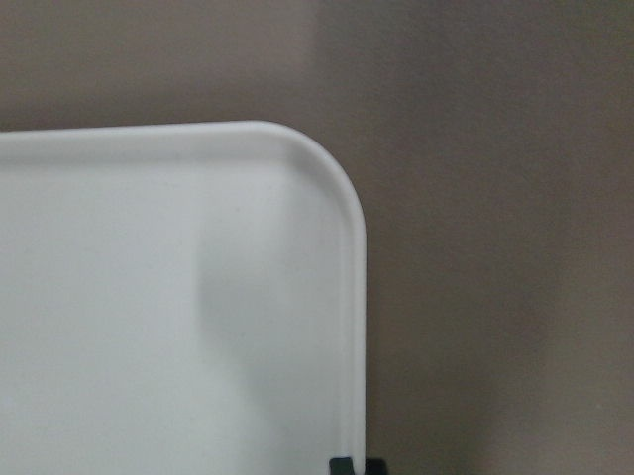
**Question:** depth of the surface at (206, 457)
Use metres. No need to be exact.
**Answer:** 0.18 m

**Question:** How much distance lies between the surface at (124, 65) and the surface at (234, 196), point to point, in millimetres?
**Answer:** 71 mm

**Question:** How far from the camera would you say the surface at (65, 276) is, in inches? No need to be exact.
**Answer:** 7 in

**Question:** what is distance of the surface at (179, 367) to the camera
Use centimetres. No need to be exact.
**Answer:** 18 cm

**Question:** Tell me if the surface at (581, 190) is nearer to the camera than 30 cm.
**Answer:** yep

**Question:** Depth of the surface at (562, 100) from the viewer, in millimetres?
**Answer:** 160 mm

